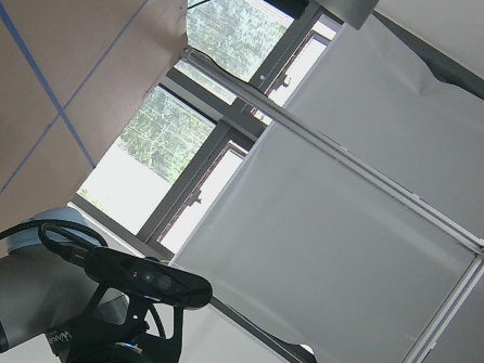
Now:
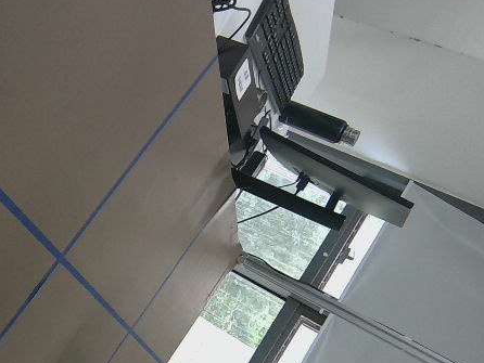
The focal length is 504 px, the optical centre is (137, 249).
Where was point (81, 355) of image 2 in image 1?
[4, 128]
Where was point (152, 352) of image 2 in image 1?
[83, 147]
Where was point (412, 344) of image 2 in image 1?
[346, 153]
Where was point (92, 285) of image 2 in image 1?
[18, 31]
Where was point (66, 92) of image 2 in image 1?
out of view
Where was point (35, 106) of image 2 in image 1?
out of view
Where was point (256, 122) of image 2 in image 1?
out of view
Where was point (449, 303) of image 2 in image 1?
[371, 136]
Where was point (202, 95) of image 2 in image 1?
out of view
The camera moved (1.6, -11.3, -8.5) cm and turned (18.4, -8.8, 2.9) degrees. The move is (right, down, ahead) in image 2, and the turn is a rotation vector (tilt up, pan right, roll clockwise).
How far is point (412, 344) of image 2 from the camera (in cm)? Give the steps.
Same point in image 1: (346, 153)
Lens distortion: small
Corrected for the turn = (346, 153) rotated by (-18.4, 8.8, -2.9) degrees = (439, 302)
Disparity in y = 302 - 344 = -42 px
Pixels from centre = 302 - 249 = 53 px
Depth = (focal length * move down - pixels from centre * move ahead) / disparity = (504 * (-11.3) - 53 * (-8.5)) / (-42) = (-5695.2 - (-450.5)) / (-42) = -5244.7 / (-42) = 124.9 cm
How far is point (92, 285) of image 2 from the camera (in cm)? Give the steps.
Same point in image 1: (18, 31)
Lens distortion: small
Corrected for the turn = (18, 31) rotated by (-18.4, 8.8, -2.9) degrees = (98, 212)
Disparity in y = 212 - 285 = -73 px
Pixels from centre = 212 - 249 = -37 px
Depth = (focal length * move down - pixels from centre * move ahead) / disparity = (504 * (-11.3) - (-37) * (-8.5)) / (-73) = (-5695.2 - 314.5) / (-73) = -6009.7 / (-73) = 82.3 cm
